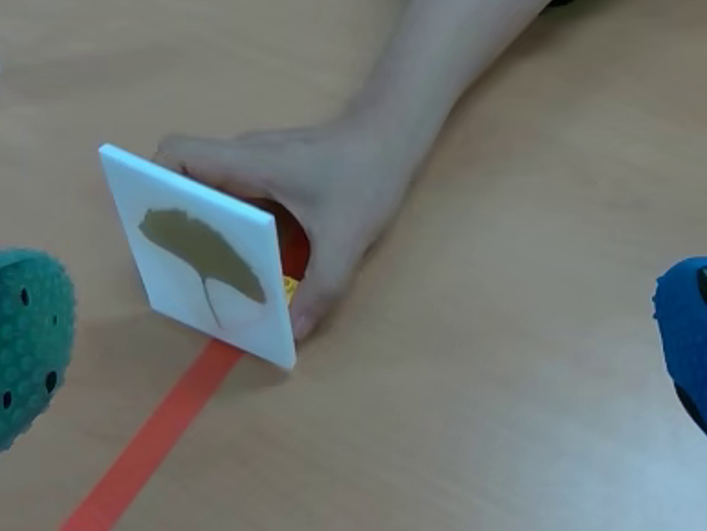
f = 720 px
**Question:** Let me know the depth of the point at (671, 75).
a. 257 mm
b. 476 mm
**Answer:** b

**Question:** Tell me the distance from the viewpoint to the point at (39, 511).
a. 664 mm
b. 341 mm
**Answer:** b

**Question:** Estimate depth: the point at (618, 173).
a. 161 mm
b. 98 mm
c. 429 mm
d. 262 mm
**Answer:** c

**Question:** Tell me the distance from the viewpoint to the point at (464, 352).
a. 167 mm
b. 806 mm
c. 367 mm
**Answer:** c

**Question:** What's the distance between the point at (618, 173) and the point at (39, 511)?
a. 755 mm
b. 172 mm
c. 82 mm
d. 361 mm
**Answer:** d

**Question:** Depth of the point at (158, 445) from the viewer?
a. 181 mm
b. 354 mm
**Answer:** b

